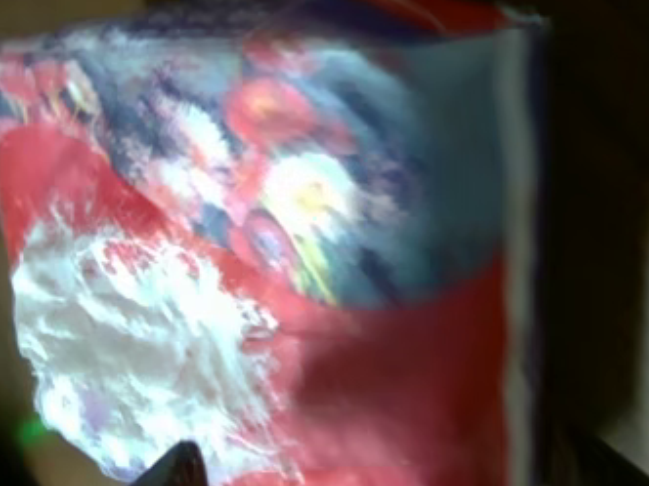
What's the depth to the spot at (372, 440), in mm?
Roughly 101 mm
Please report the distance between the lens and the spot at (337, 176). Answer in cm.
Roughly 9 cm
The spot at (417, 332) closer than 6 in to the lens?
Yes
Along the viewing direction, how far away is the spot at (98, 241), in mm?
Roughly 124 mm
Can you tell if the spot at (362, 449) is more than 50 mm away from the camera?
Yes
